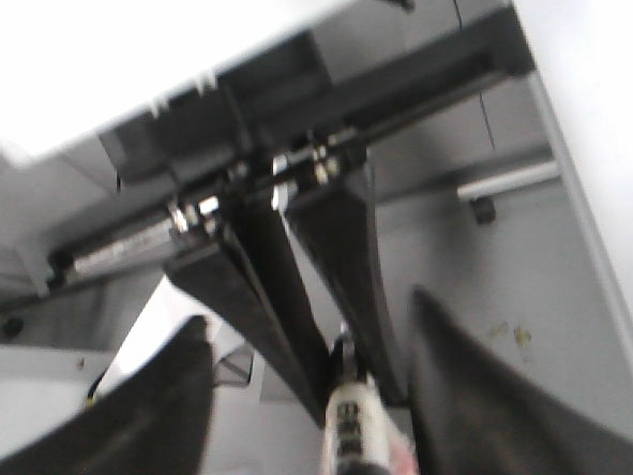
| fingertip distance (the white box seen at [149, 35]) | 7 centimetres |
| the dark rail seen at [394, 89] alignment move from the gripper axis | right by 2 centimetres, up by 5 centimetres |
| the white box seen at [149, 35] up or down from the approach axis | up |
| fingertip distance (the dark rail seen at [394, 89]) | 7 centimetres |
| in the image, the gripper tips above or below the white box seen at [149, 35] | below |
